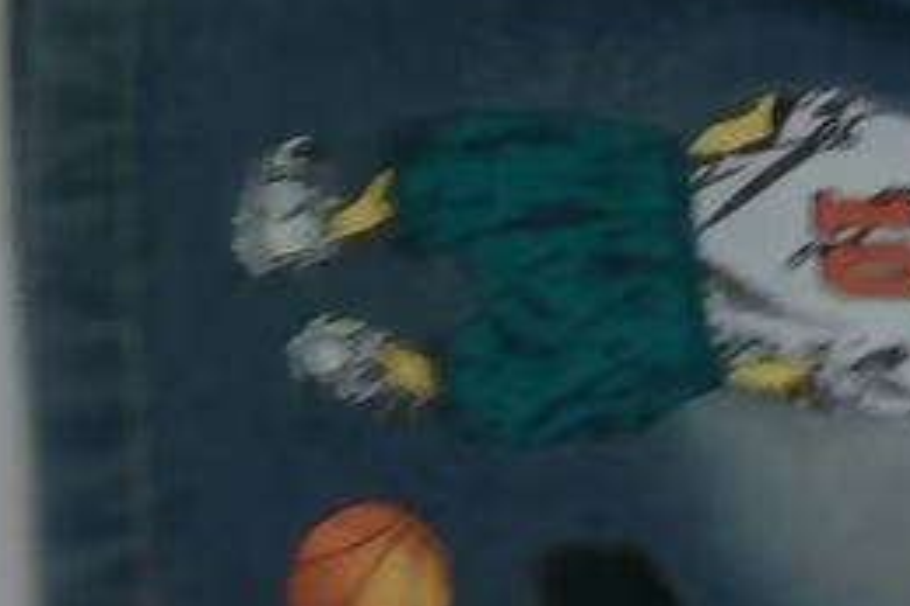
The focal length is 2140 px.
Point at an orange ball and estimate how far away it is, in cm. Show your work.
Position in the image: (365, 590)
Endpoints: (288, 590), (449, 590)
Span in pixels = 449 − 288 = 161 px
Physical span ≈ 2.8 cm
Distance = focal length × physical span ÷ span in pixels = 2140 × 2.8 ÷ 161 = 37.2 cm
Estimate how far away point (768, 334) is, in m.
0.394
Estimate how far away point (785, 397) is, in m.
0.391
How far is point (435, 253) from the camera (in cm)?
38.7
